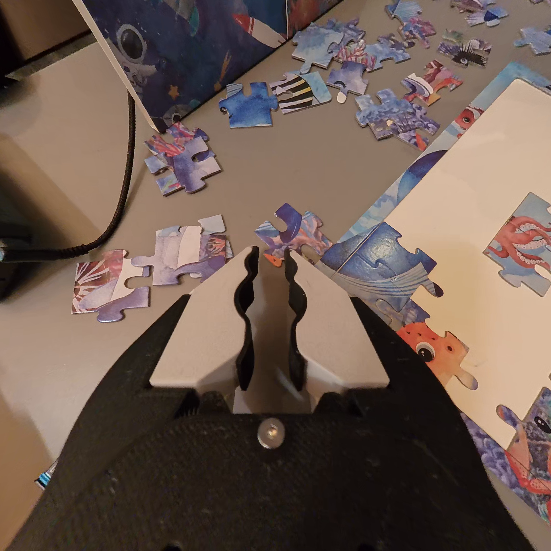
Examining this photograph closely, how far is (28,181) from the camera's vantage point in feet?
0.552

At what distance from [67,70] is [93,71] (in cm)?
2.1

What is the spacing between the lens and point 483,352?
14.9 cm

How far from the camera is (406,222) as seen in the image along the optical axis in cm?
17.1

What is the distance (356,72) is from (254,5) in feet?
0.315

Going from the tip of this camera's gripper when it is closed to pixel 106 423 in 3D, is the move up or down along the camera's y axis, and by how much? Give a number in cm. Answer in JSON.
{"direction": "down", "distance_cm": 5.0}

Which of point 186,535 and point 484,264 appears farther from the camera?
point 484,264

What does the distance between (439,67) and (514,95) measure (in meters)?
0.070

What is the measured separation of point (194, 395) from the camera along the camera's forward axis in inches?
2.44

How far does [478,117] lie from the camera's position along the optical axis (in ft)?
0.651

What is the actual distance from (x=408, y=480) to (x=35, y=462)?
7.34 inches

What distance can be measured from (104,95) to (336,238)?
0.222 m

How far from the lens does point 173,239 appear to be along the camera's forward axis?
0.159 m

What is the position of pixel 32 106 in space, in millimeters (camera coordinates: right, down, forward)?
(-194, -135, 185)

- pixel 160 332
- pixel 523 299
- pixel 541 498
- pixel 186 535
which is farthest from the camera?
pixel 523 299

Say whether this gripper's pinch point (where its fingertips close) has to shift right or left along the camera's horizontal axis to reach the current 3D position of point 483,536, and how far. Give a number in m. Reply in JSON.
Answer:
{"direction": "right", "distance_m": 0.034}

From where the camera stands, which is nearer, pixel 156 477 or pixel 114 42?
pixel 156 477

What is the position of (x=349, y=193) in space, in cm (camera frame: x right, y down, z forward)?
(5.6, -6.2, 17.6)

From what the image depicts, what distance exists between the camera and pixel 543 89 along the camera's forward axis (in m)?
0.209

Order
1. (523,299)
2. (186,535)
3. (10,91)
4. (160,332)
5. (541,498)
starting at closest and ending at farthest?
(186,535), (160,332), (541,498), (523,299), (10,91)

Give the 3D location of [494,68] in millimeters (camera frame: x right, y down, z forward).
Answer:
(204, -193, 215)

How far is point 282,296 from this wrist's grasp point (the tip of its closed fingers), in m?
0.029

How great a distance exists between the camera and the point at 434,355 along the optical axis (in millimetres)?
147

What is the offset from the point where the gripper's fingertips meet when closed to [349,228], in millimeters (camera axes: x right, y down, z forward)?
(54, -20, 16)

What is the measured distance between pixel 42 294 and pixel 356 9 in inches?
14.55

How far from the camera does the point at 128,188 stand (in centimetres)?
16.5

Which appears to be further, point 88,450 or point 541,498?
point 541,498
